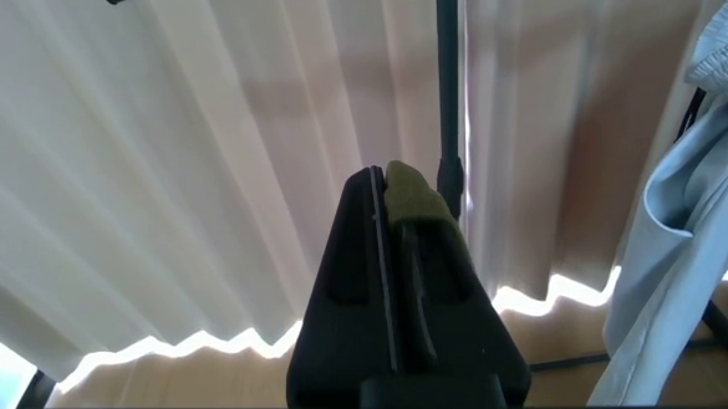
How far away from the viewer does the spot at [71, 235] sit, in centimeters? 88.0
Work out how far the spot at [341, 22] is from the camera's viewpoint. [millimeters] 613
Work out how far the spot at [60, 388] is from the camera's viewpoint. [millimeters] 1279
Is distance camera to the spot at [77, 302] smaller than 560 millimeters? No.
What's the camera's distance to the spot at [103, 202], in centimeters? 81.6
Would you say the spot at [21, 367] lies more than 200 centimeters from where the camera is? No.
